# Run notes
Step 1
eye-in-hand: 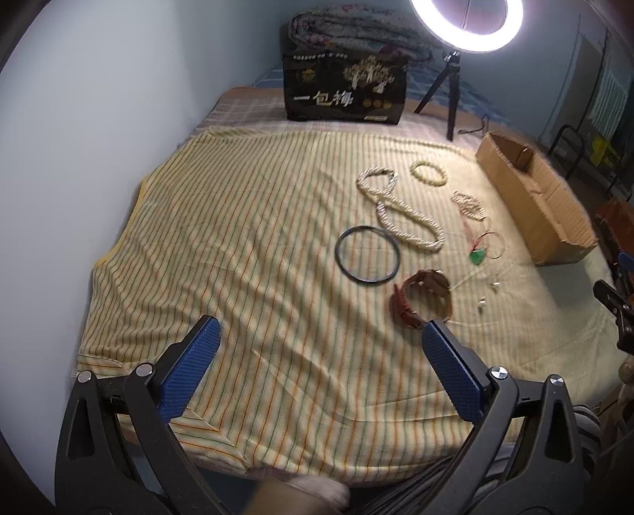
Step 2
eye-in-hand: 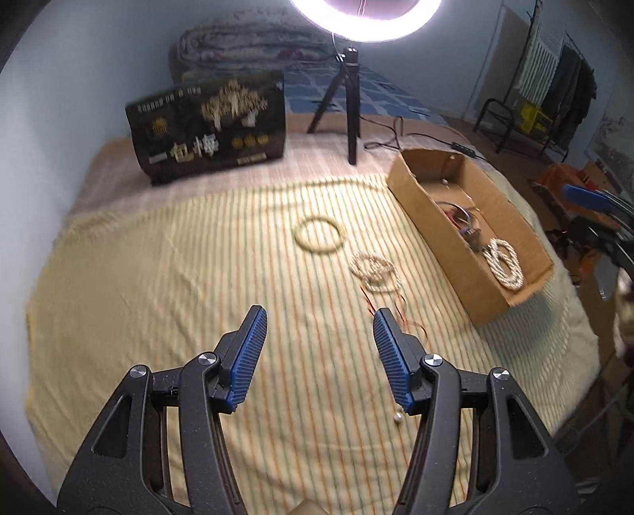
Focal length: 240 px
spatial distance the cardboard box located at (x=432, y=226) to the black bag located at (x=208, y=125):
33.5 centimeters
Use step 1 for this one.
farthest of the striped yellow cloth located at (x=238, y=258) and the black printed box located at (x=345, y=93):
The black printed box
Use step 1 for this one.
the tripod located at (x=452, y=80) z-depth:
35.8 centimeters
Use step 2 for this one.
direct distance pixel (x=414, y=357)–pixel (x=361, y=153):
41.5 centimeters
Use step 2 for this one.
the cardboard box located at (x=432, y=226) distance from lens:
27.6 centimeters
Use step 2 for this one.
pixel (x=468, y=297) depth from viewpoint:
23.7 centimeters
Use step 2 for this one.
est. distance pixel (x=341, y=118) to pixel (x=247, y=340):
54.8 centimeters
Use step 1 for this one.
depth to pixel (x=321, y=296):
23.0 centimeters
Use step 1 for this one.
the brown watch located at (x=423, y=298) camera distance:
22.9 centimeters
